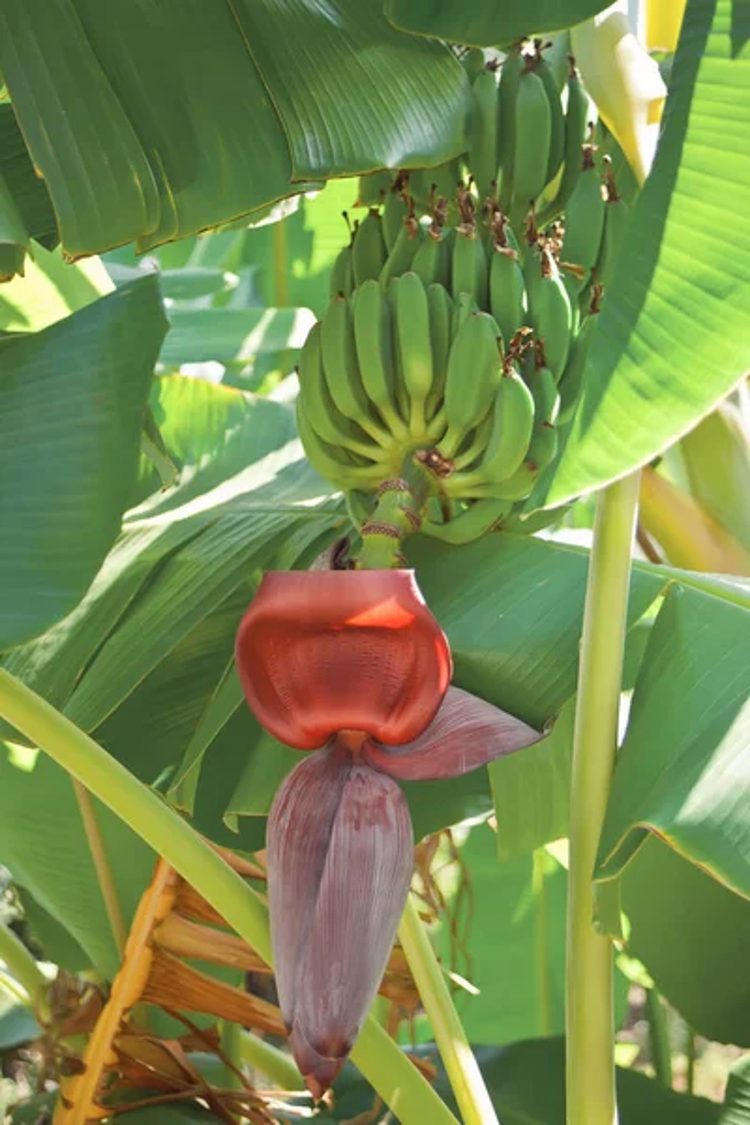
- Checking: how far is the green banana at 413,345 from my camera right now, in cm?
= 155.0
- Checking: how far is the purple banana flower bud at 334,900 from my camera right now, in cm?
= 133.4
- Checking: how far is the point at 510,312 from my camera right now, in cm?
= 156.3
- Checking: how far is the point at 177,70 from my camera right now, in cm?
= 147.0
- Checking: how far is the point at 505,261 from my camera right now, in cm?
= 156.1
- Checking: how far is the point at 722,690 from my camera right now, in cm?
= 142.3
